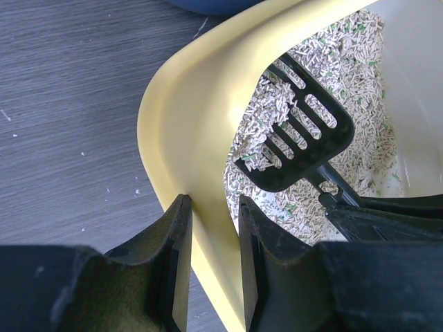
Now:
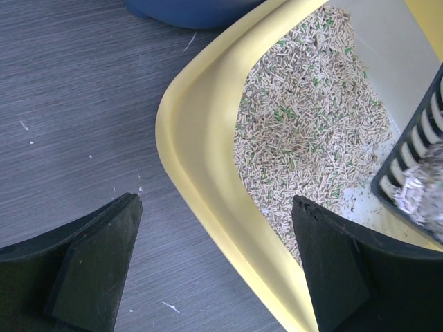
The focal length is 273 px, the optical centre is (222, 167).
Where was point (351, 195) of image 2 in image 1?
hidden
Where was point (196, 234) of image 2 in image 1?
hidden
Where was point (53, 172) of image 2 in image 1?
[40, 169]
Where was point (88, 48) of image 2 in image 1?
[82, 27]
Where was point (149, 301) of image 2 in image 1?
hidden
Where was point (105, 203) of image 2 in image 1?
[98, 204]
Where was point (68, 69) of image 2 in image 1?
[57, 52]
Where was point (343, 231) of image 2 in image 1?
on the gripper
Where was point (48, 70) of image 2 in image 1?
[34, 51]
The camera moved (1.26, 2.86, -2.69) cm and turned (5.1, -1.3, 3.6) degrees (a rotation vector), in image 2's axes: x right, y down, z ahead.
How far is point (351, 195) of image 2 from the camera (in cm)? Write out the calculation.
In image 1: hidden, so can't triangulate
Depth ~ 33.7 cm
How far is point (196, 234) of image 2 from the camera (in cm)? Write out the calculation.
In image 1: hidden, so can't triangulate
Depth ~ 30.3 cm
